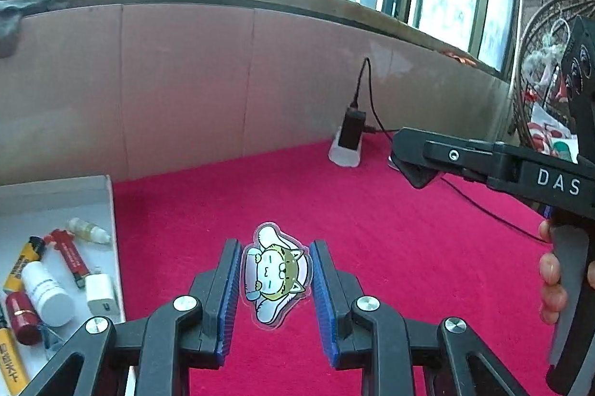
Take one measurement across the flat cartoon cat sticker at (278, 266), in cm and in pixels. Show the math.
Actual span ~ 3.2 cm
Edge pixels: (250, 304), (298, 240)
Span in pixels = sqrt((298 - 250)**2 + (304 - 240)**2) = 80 px
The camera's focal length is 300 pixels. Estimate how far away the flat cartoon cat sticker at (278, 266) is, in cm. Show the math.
Distance from the camera = focal length * actual span / span in pixels = 300 * 3.2 / 80 = 12.0 cm
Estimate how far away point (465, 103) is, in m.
1.059
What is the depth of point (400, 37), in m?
0.676
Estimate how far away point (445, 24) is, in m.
1.039
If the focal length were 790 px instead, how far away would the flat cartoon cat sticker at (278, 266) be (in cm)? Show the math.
Distance from the camera = focal length * actual span / span in pixels = 790 * 3.2 / 80 = 31.6 cm
